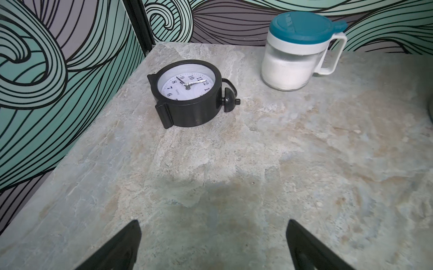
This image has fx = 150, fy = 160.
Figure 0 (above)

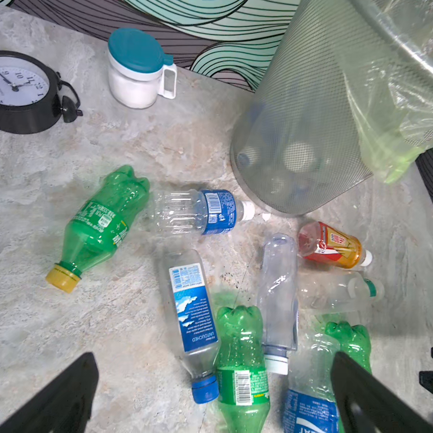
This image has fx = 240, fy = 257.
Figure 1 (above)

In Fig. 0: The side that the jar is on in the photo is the right.
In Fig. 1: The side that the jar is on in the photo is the left.
